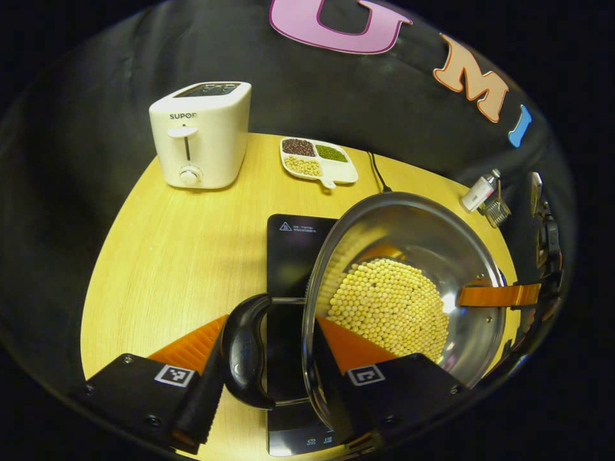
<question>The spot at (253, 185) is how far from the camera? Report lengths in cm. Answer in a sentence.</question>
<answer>The camera sees the spot at (253, 185) at a depth of 31.3 cm.</answer>
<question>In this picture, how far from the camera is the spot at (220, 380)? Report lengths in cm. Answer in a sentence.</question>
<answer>In camera coordinates, the spot at (220, 380) has a depth of 6.4 cm.</answer>
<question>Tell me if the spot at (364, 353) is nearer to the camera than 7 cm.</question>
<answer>no</answer>
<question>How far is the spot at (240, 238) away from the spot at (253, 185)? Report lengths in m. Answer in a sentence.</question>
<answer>A string stretched from the spot at (240, 238) to the spot at (253, 185) would measure 0.115 m.</answer>
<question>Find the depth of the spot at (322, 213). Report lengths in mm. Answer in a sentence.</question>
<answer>Seen from the camera, the spot at (322, 213) lies at a depth of 318 mm.</answer>
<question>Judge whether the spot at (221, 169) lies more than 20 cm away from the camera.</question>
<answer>yes</answer>
